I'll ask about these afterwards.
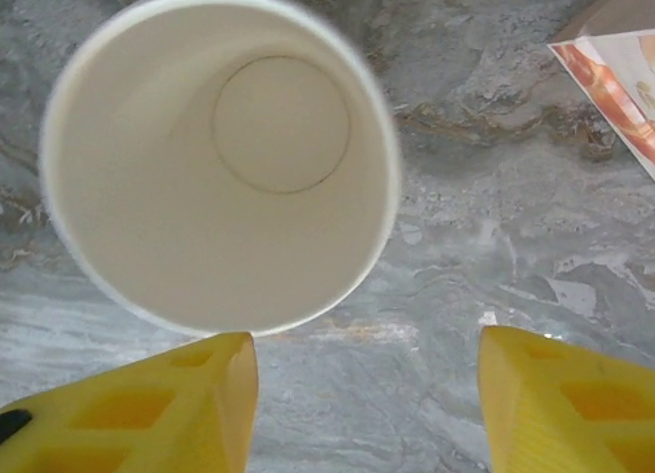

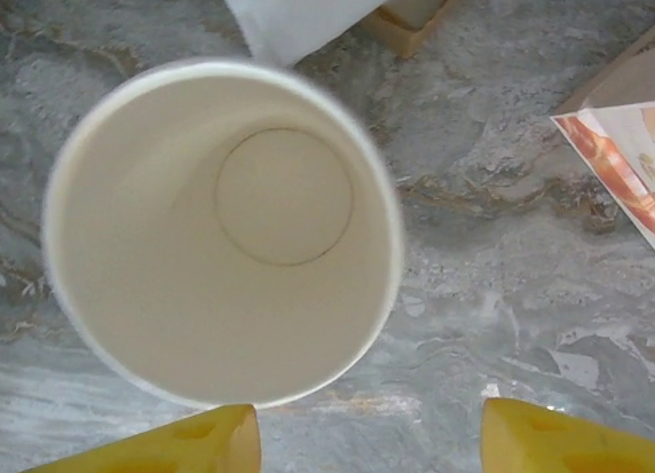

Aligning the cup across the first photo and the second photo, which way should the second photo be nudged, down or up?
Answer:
Up.
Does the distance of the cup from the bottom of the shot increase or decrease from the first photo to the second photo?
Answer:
Decrease.
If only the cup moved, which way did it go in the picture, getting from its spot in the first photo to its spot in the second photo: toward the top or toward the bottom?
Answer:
Toward the bottom.
